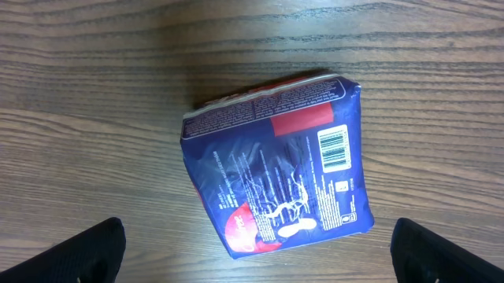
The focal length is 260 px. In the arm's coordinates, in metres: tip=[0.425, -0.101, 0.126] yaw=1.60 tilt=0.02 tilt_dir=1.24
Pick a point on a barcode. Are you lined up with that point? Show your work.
Barcode: pixel (333, 136)
Where the gripper would land: (249, 143)
Offset right in the picture ≈ 0.053 m
Offset up in the picture ≈ 0.004 m
Picture right, in the arm's axes = (cos(yaw), sin(yaw)) = (cos(1.60), sin(1.60)) = (-0.029, 1.000)
Picture up, in the arm's axes = (-sin(yaw), cos(yaw)) = (-1.000, -0.029)
Move = offset right · picture right + offset up · picture up = 0.053 · (-0.029, 1.000) + 0.004 · (-1.000, -0.029) = (-0.006, 0.053) m
Target = tip + move = (0.425, -0.101) + (-0.006, 0.053) = (0.419, -0.048) m
Length of the move = √((-0.006)² + 0.053²) = 0.053 m
Lined up (within 0.02 m)? 0.053 ≥ 0.02, so no
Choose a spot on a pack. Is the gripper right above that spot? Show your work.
Pack: pixel (270, 141)
Where the gripper would land: (249, 143)
Offset right in the picture ≈ 0.014 m
Offset up in the picture ≈ 0.002 m
Picture right, in the arm's axes = (cos(yaw), sin(yaw)) = (cos(1.60), sin(1.60)) = (-0.029, 1.000)
Picture up, in the arm's axes = (-sin(yaw), cos(yaw)) = (-1.000, -0.029)
Move = offset right · picture right + offset up · picture up = 0.014 · (-0.029, 1.000) + 0.002 · (-1.000, -0.029) = (-0.002, 0.014) m
Target = tip + move = (0.425, -0.101) + (-0.002, 0.014) = (0.423, -0.087) m
Length of the move = √((-0.002)² + 0.014²) = 0.014 m
Lined up (within 0.02 m)? 0.014 < 0.02, so yes
